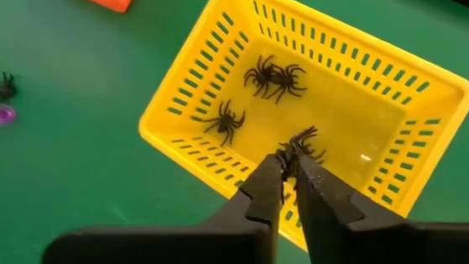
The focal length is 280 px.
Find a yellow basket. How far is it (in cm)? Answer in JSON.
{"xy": [384, 103], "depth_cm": 18.8}
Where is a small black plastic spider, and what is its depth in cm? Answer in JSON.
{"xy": [226, 122], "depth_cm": 20.8}
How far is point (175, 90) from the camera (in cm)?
17.2
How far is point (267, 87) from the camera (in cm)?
20.5
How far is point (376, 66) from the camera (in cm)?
17.5
